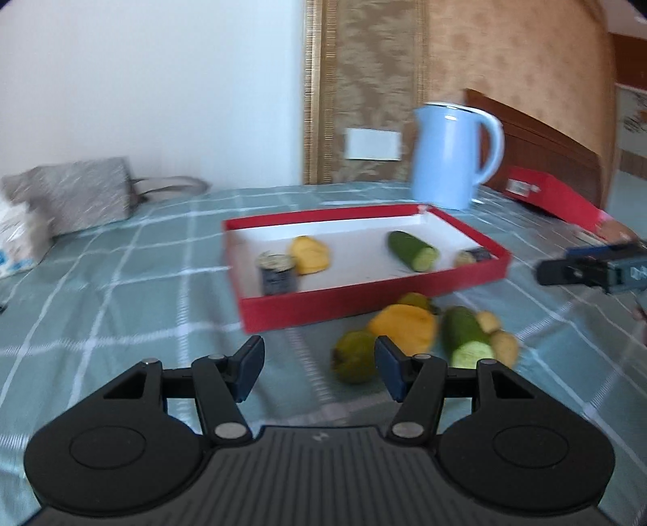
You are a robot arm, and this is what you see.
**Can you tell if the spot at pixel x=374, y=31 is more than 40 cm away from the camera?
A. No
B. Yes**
B.

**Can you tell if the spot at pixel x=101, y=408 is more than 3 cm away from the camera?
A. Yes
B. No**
A.

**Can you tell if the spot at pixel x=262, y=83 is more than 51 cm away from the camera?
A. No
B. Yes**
B.

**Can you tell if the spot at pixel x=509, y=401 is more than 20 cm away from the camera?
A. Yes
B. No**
B.

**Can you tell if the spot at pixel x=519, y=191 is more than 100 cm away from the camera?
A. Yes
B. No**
B.

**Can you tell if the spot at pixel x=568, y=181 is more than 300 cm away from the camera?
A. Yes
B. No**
B.

